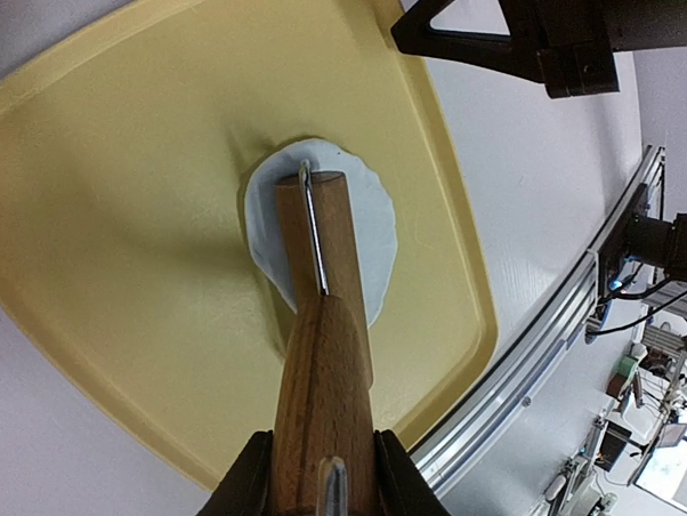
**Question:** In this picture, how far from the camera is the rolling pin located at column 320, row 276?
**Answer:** Roughly 14.0 cm.

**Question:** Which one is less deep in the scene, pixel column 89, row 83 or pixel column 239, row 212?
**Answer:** Pixel column 89, row 83.

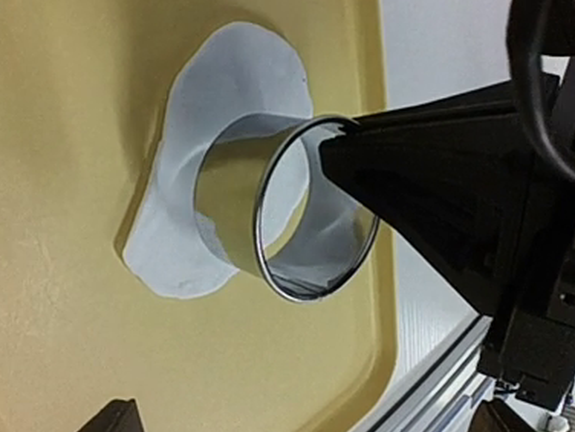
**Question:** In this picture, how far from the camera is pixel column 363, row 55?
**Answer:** Roughly 24.7 cm.

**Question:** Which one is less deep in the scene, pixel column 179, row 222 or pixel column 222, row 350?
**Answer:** Pixel column 179, row 222.

